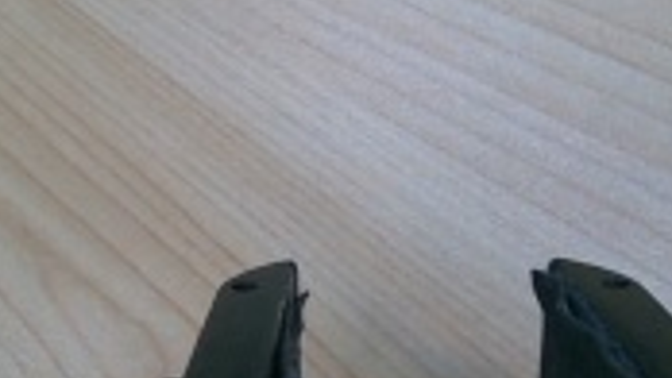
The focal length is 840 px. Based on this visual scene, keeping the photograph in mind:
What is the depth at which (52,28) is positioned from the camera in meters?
0.167

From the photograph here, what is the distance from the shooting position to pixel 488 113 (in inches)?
5.49

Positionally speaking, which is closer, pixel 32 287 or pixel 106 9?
pixel 32 287

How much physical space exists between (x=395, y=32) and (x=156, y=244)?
0.183ft

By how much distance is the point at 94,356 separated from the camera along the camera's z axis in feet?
0.435

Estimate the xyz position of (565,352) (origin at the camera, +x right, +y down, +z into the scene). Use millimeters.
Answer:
(24, 17, 85)

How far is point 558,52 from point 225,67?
58mm

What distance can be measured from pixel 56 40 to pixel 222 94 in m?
0.038

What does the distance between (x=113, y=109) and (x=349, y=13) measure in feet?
0.151

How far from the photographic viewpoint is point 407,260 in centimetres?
13.0

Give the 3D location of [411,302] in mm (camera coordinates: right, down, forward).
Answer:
(11, 17, 127)

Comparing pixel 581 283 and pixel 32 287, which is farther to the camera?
pixel 32 287

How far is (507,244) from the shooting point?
0.128 meters

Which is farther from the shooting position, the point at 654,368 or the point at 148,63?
the point at 148,63

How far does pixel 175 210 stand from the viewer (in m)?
0.143

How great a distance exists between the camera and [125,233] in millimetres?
142

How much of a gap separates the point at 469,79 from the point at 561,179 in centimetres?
2.4

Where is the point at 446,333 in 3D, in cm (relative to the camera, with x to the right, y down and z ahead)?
(1.6, 2.2, 12.3)

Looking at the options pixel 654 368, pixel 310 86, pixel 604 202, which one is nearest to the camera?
pixel 654 368

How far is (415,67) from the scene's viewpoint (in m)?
0.147

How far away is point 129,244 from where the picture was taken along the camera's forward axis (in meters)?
0.141

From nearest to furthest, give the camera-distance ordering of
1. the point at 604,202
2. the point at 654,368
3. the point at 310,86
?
the point at 654,368 → the point at 604,202 → the point at 310,86

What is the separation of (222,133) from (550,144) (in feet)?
0.183
